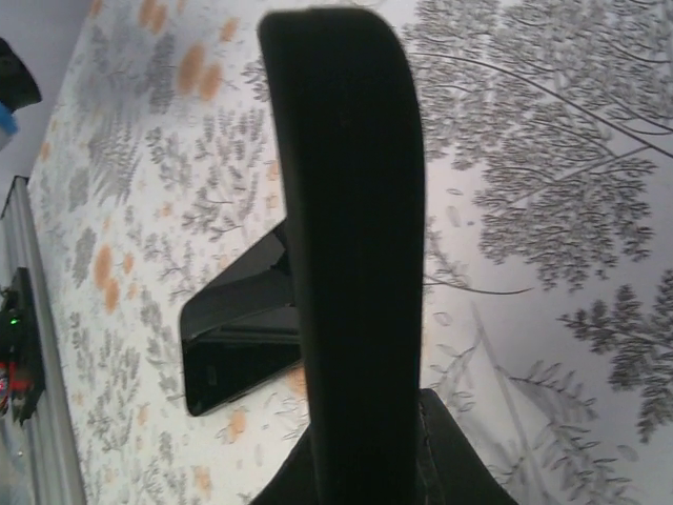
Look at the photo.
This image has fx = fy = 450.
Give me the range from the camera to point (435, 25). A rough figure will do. 19 cm
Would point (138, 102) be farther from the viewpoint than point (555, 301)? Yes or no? yes
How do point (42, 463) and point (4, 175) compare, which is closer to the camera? point (42, 463)
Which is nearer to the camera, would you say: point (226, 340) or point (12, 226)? point (226, 340)
